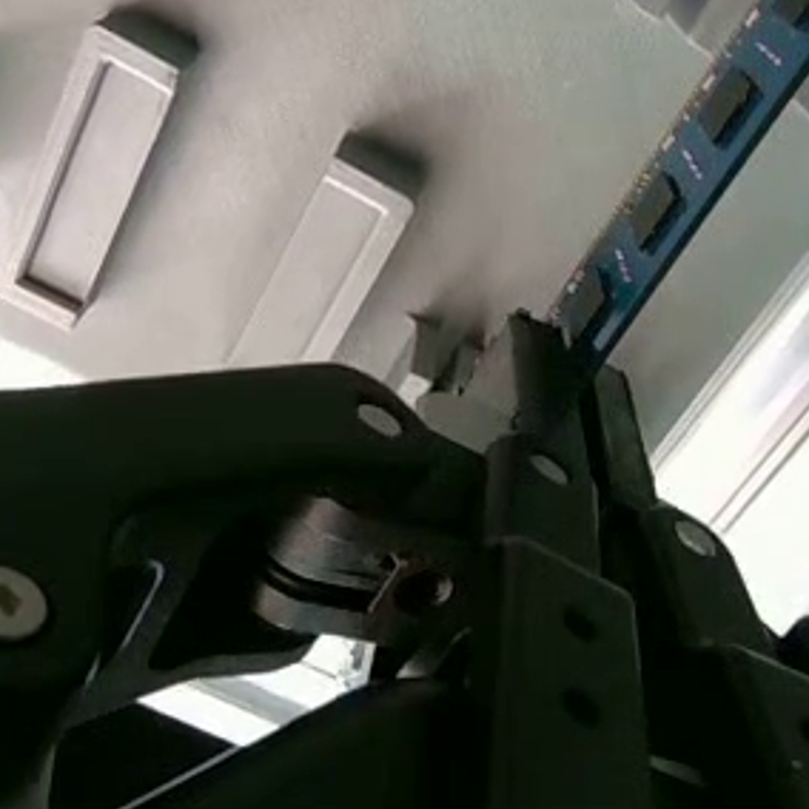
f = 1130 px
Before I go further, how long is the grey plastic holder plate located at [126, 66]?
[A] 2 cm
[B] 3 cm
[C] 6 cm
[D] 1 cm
C
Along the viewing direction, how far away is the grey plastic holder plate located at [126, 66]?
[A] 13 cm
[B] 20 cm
B
